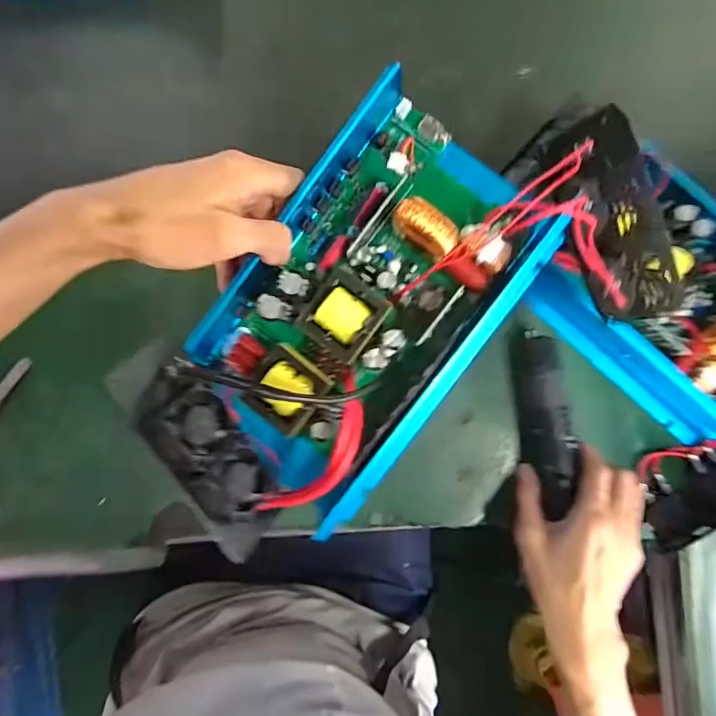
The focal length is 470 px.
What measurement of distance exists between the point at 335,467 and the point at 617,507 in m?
0.238

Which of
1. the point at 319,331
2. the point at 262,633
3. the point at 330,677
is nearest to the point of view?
the point at 319,331

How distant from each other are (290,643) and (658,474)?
39.3cm

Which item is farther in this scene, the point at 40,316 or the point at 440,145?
the point at 40,316

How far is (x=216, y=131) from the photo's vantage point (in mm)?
505

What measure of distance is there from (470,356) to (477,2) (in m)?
0.483

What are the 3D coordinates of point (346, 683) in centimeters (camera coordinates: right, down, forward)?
(-1.0, 28.5, 41.1)

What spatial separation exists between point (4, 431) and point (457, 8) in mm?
673

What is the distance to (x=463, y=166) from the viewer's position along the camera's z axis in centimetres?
32.5

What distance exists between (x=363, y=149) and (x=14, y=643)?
1062 millimetres

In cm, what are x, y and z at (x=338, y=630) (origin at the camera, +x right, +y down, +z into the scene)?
(-2.0, 28.7, 49.6)

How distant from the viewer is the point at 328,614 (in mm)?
504

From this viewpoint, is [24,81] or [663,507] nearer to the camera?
[663,507]

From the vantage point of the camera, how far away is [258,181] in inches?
10.97

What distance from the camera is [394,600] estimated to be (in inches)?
20.45

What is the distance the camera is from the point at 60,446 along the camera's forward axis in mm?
433

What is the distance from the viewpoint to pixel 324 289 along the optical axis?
30.0 cm

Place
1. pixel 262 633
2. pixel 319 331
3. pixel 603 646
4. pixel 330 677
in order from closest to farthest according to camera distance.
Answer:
pixel 319 331
pixel 603 646
pixel 330 677
pixel 262 633

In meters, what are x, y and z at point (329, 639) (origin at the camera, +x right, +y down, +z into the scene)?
(-0.030, 0.293, 0.490)

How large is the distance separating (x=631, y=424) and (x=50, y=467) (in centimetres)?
53.5

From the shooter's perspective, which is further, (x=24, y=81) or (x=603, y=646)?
(x=24, y=81)

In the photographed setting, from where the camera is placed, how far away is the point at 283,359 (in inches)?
11.95

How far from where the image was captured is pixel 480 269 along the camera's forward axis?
302 millimetres
